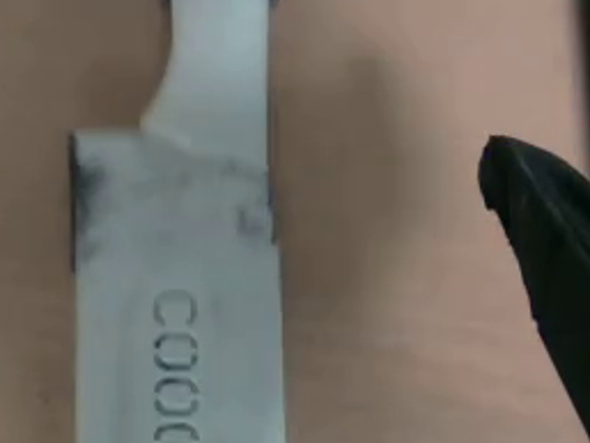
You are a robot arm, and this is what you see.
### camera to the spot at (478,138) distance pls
8.3 in.

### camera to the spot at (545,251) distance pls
4.6 in.

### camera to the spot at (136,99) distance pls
7.5 in.

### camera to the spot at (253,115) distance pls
7.2 in.

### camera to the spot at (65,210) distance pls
7.1 in.

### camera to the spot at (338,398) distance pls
7.4 in.

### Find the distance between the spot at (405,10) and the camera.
Looks like 8.4 in.

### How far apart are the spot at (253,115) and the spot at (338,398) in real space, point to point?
Approximately 2.8 in.

